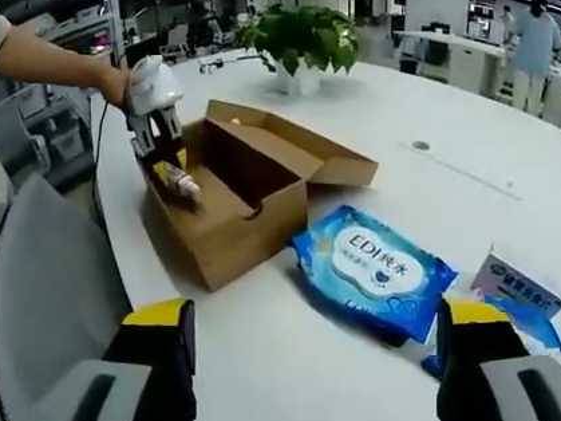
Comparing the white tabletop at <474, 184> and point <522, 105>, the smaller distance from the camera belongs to the white tabletop at <474, 184>.
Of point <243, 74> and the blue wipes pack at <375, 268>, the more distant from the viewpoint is point <243, 74>.
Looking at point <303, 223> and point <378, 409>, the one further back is point <303, 223>.
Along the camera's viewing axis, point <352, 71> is 104 cm out.
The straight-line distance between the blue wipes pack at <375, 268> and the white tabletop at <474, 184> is 31 cm.
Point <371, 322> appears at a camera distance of 25 cm.
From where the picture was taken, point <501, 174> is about 43 cm away.
